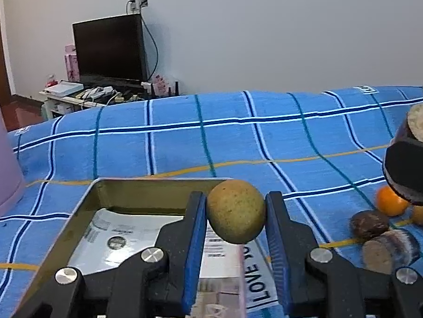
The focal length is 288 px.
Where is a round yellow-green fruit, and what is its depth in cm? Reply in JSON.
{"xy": [236, 220], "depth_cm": 10.5}
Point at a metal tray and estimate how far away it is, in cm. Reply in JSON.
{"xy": [137, 185], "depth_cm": 27.4}
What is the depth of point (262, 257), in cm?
23.2
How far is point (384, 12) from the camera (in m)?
1.137
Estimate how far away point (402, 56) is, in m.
1.169
